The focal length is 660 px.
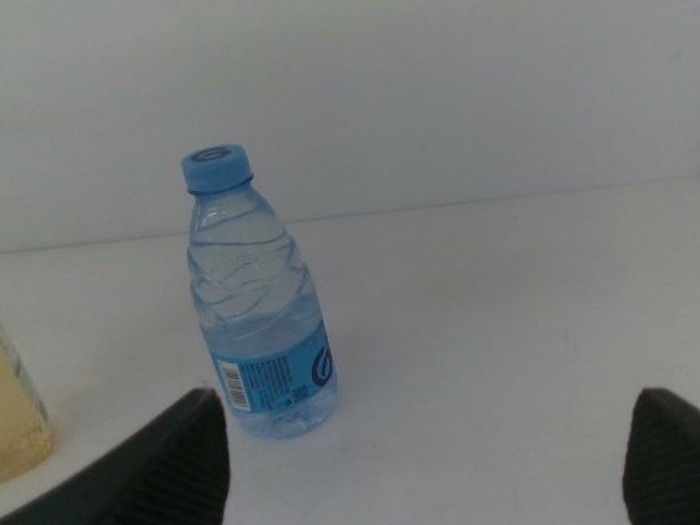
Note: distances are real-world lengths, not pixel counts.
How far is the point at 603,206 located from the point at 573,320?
18.6 cm

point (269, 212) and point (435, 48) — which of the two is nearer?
point (269, 212)

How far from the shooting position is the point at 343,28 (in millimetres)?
566

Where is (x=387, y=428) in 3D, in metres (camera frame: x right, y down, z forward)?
(0.022, 0.096, 0.381)

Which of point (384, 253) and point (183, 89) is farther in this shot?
point (183, 89)

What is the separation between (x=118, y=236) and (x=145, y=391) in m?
0.293

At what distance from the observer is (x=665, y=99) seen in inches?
22.18

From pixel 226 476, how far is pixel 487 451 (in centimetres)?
25.9

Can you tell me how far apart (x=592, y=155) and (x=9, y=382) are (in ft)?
1.621

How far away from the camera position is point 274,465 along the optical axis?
0.369 meters

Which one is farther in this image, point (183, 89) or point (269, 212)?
point (183, 89)

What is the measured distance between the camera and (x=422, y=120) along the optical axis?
0.599m

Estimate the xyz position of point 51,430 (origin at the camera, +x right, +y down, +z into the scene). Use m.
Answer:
(-0.189, 0.107, 0.435)

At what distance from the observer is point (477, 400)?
0.389 m

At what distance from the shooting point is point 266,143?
2.068ft

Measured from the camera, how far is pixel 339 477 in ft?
1.159

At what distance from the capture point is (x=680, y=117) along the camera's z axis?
57.0 cm
